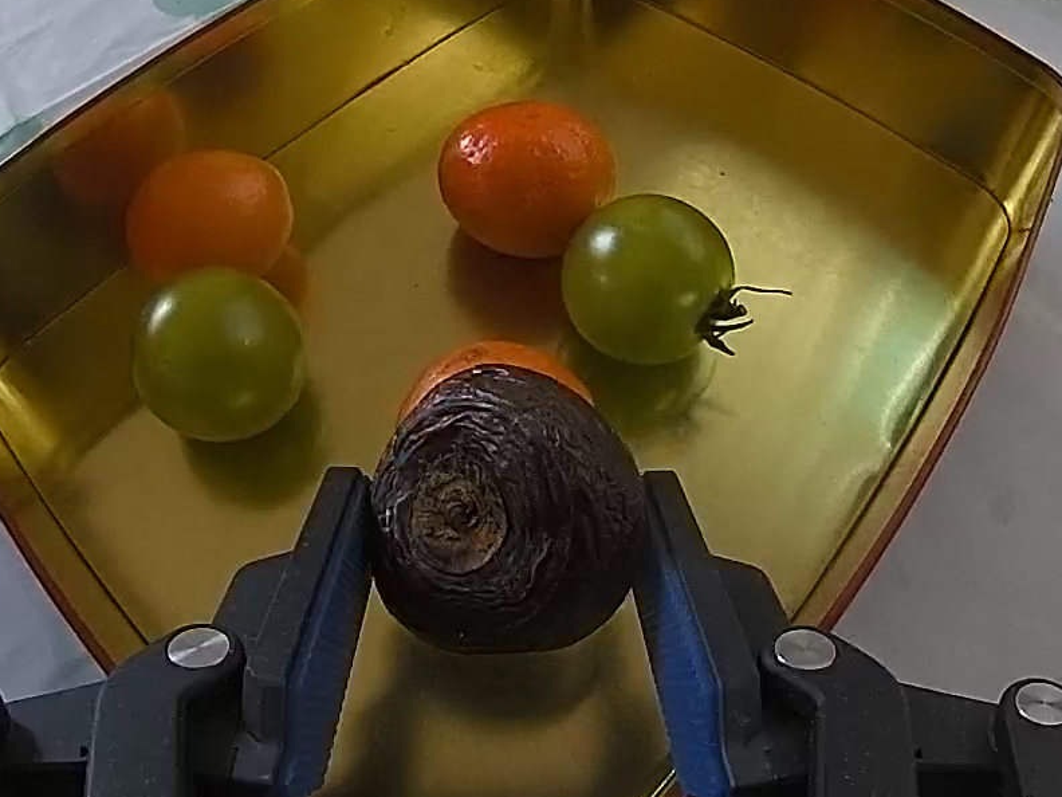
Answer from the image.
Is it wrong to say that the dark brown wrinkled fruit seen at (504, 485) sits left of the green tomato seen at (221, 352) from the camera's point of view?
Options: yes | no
yes
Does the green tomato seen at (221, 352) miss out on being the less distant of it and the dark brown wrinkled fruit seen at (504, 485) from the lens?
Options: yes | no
yes
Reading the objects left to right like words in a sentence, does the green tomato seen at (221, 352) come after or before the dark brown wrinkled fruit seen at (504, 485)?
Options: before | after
before
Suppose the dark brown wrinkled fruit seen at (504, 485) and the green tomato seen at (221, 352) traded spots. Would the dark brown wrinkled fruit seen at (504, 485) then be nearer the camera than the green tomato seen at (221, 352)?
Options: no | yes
no
